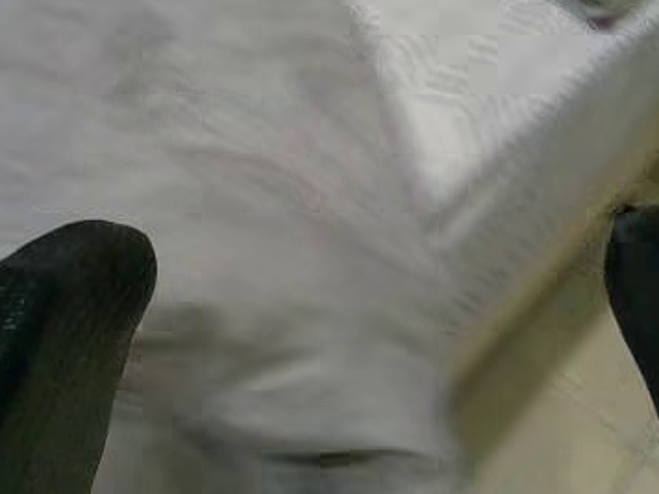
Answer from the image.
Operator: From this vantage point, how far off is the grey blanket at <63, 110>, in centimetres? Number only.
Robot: 42.6
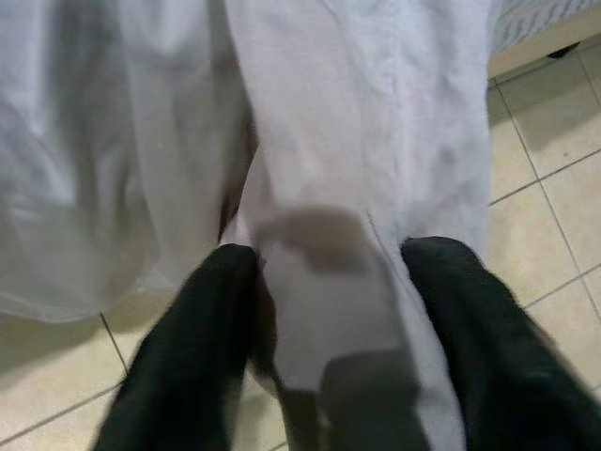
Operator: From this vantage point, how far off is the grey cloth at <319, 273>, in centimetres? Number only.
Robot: 8.0
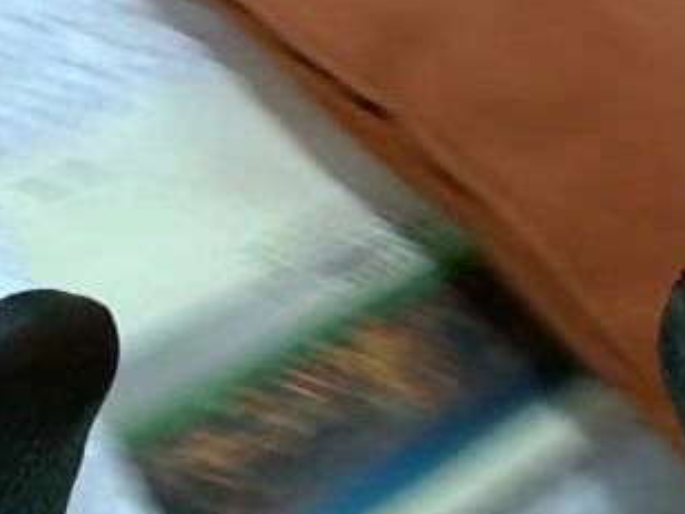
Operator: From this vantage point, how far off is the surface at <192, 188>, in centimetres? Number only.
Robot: 43.0
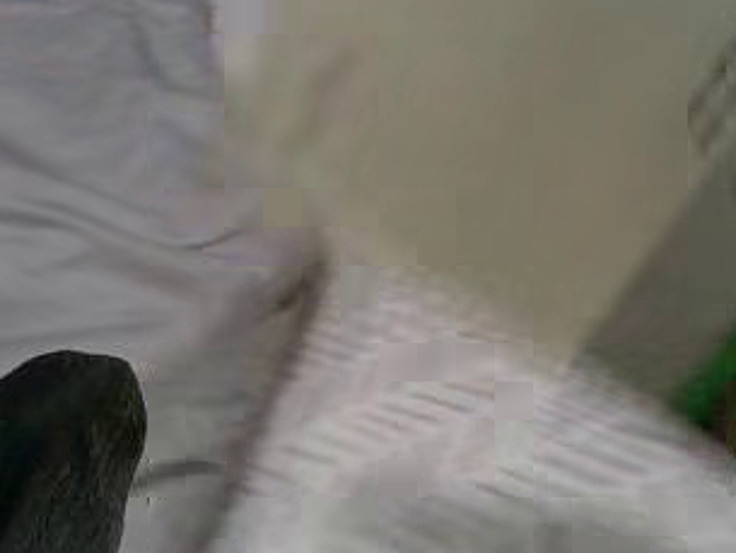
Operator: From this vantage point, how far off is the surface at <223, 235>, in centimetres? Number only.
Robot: 60.0
